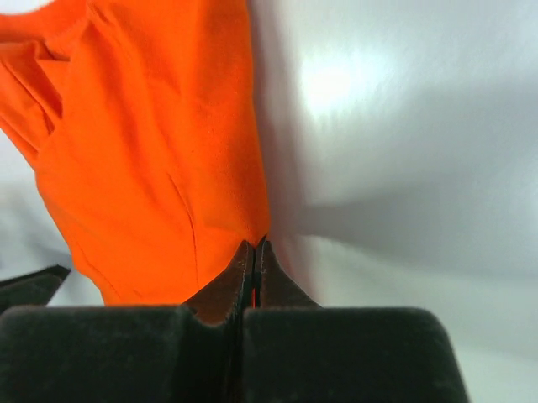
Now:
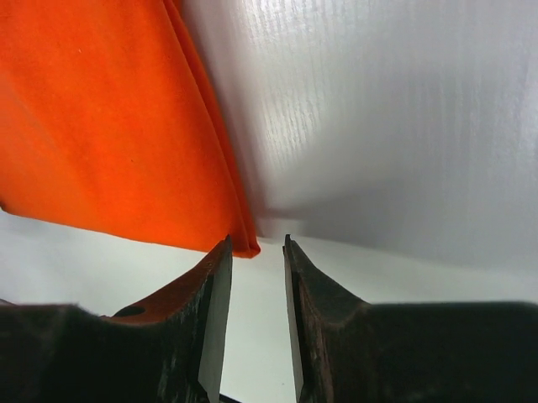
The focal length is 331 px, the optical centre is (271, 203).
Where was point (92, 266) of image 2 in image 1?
out of view
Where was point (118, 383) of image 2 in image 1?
on the gripper
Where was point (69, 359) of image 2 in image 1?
on the gripper
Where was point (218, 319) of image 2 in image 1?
on the gripper
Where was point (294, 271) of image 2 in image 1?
on the gripper
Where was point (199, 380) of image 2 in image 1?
on the gripper
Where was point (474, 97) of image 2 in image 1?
out of view
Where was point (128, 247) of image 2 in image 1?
out of view
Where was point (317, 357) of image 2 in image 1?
on the gripper
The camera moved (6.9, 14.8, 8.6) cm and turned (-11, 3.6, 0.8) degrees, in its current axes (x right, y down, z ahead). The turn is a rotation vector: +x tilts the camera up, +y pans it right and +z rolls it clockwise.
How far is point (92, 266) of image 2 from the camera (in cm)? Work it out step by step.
In image 1: out of view, so can't triangulate
Depth by eye ≈ 30.1 cm
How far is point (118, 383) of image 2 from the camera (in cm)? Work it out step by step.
In image 1: it moves with the camera, so can't triangulate
Depth by eye ≈ 4.6 cm
